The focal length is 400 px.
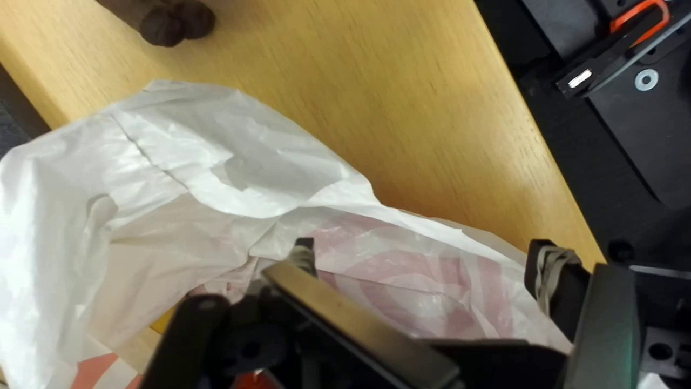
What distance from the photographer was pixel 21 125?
1.062 feet

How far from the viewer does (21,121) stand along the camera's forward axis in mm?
325

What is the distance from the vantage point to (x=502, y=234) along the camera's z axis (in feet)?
1.098

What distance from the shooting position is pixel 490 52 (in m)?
0.291

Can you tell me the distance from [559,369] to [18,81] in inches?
17.19

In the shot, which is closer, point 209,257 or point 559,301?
point 559,301

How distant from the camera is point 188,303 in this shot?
0.102 metres

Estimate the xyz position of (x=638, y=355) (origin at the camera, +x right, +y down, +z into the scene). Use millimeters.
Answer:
(63, 34, 85)

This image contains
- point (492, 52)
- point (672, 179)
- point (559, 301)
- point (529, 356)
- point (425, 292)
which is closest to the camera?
point (529, 356)

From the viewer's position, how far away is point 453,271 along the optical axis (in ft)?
1.058

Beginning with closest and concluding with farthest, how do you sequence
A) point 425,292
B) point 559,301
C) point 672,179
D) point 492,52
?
point 559,301
point 492,52
point 425,292
point 672,179

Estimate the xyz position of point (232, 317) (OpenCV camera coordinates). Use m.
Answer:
(-0.030, 0.032, 0.104)

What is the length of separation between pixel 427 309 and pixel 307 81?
0.689 feet

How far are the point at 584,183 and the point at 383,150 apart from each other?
0.251 meters

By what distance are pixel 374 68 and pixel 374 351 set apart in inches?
10.19

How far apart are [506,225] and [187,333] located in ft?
0.969

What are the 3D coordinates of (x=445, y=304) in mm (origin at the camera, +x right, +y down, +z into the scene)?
(81, 89, 327)

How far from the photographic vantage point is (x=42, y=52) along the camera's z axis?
12.98 inches

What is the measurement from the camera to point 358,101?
0.313 meters

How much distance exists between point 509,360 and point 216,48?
1.001ft

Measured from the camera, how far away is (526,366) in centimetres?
8.7

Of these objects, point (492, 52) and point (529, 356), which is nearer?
point (529, 356)

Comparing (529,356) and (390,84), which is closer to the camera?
(529,356)
